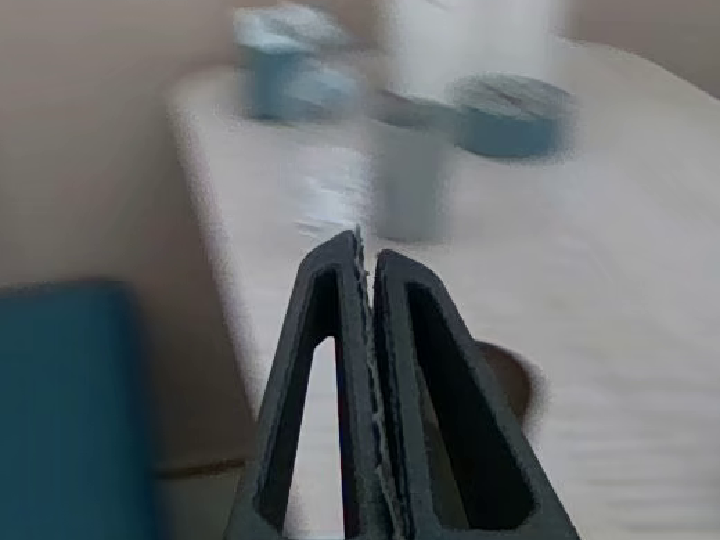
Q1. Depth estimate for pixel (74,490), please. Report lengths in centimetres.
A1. 92.7 cm

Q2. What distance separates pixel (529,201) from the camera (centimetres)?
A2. 90.7 cm

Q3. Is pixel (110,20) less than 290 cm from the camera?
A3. Yes

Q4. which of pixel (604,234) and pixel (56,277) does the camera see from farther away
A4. Pixel (56,277)

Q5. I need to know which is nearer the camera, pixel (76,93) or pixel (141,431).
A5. Pixel (141,431)

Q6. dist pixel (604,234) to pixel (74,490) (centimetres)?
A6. 59.3 cm

